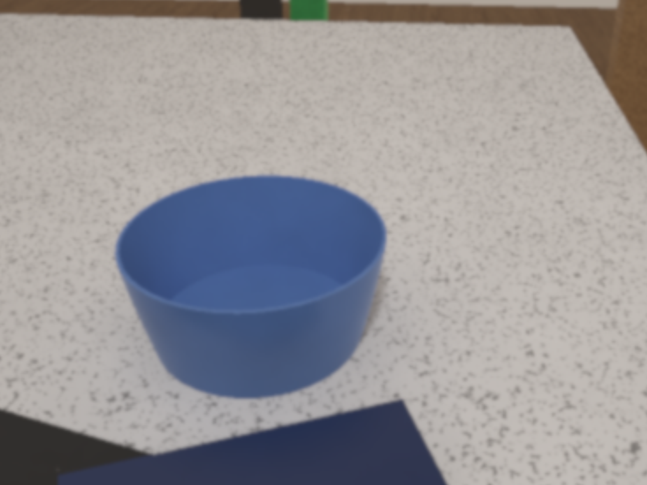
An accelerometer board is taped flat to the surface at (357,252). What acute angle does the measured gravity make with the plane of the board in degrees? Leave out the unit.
12
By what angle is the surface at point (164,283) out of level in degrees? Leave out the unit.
76
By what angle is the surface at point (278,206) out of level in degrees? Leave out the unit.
79
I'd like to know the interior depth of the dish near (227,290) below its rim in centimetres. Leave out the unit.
4
